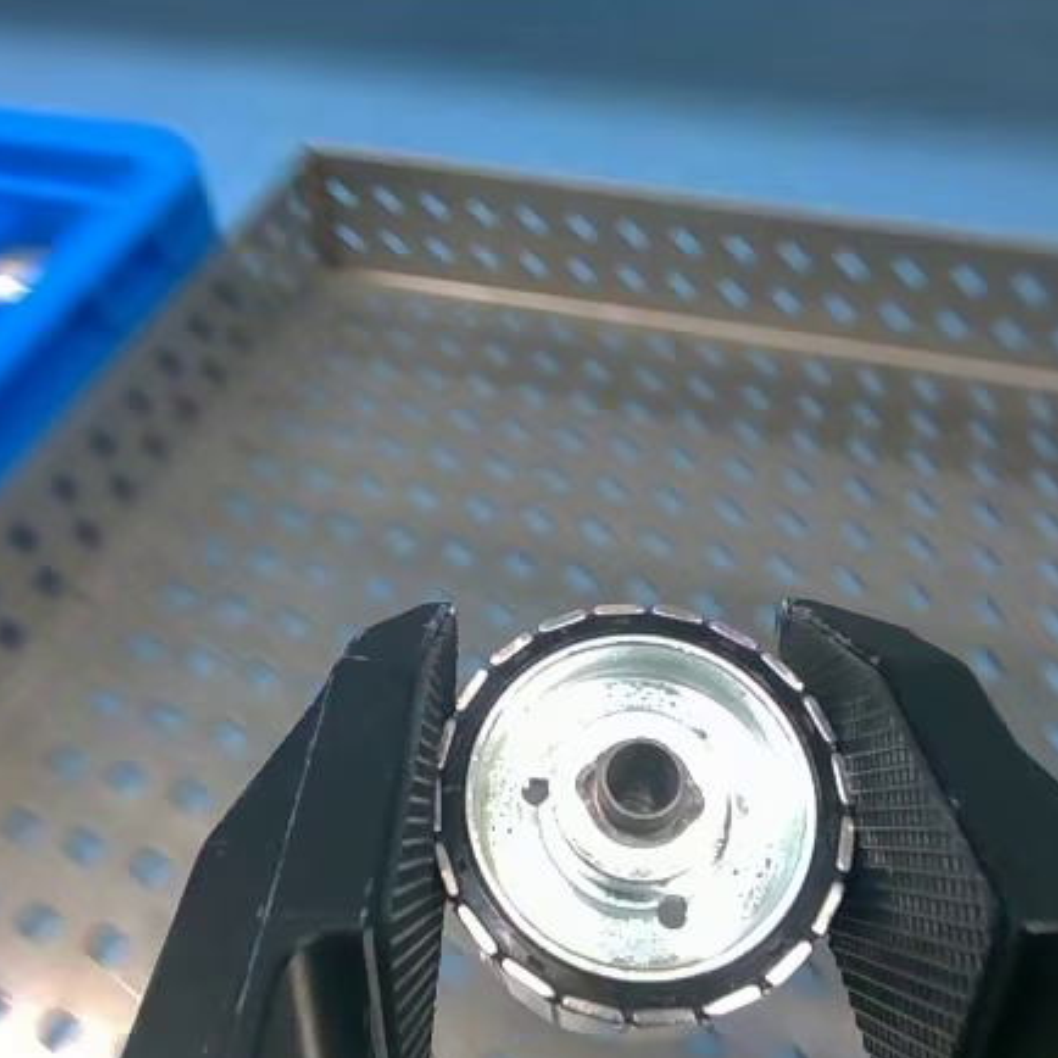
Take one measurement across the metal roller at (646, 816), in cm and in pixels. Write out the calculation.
Physical size ≈ 3.5 cm
Edge pixels: (646, 610), (646, 1027)
Apparent size = 1027 - 610 = 417 px
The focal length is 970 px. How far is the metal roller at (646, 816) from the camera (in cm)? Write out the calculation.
Depth = focal length * physical size / apparent size = 970 * 3.5 / 417 = 8.1 cm
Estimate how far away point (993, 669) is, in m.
0.216
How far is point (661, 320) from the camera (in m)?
0.293
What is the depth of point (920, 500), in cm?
24.7
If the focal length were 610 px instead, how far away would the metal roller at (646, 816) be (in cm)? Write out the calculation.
Depth = focal length * physical size / apparent size = 610 * 3.5 / 417 = 5.1 cm
